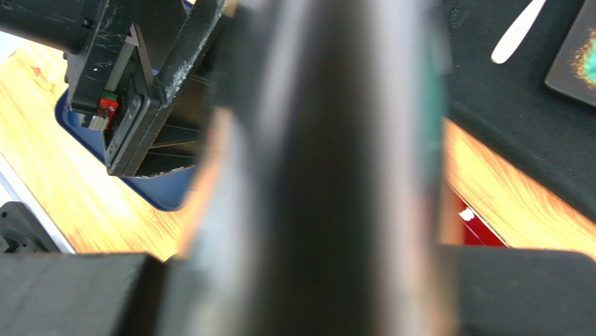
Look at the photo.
Question: Which one is less deep in the scene, point 148,91 or point 101,176?
Answer: Point 148,91

Question: What's the distance to point 511,179 from the camera position? Round it.
Answer: Roughly 26 centimeters

Question: what depth is point 19,53 at
Round it.
Answer: Roughly 34 centimeters

Question: how far away is point 101,176 from point 90,57
Round it.
Answer: Roughly 23 centimeters

